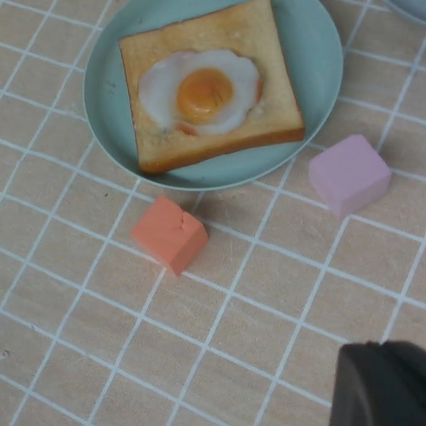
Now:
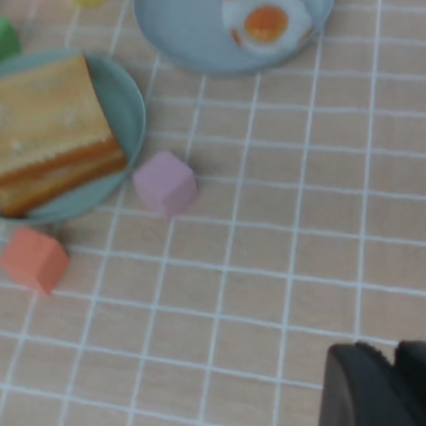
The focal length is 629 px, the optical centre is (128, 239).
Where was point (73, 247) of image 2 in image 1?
[216, 225]
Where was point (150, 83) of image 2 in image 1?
[354, 28]
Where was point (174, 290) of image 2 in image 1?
[328, 309]
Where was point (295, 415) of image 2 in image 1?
out of view
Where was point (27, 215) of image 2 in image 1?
[169, 174]
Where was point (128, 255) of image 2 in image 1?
[281, 250]
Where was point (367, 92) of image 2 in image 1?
out of view
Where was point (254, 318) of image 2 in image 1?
hidden
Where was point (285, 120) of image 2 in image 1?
out of view
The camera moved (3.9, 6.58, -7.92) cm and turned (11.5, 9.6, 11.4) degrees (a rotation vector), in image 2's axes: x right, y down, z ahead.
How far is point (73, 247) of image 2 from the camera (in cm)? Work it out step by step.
Same point in image 1: (216, 225)
Lens distortion: small
With the camera's turn undone = (216, 225) rotated by (-11.5, -9.6, -11.4) degrees = (119, 345)
Shift in y = 345 - 247 = 98 px
Pixels from centre = 345 - 239 = 106 px
Depth = (focal length · move down - pixels from centre · move ahead) / shift = (629 · 6.58 - 106 · (-7.92)) / 98 = (4138.82 - (-839.52)) / 98 = 4978.34 / 98 = 50.8 cm
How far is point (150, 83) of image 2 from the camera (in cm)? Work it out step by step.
Same point in image 1: (354, 28)
Lens distortion: small
With the camera's turn undone = (354, 28) rotated by (-11.5, -9.6, -11.4) degrees = (204, 140)
Shift in y = 140 - 83 = 57 px
Pixels from centre = 140 - 239 = -99 px
Depth = (focal length · move down - pixels from centre · move ahead) / shift = (629 · 6.58 - (-99) · (-7.92)) / 57 = (4138.82 - 784.08) / 57 = 3354.74 / 57 = 58.9 cm
